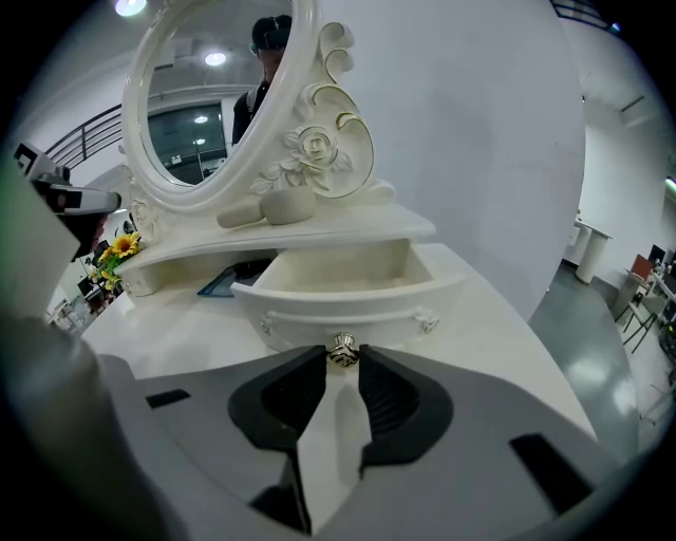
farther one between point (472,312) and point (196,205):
Point (196,205).
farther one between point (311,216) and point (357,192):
Point (357,192).
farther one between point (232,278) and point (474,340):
Point (232,278).
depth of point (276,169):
22.9 cm.
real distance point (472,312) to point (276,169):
34.7 cm.
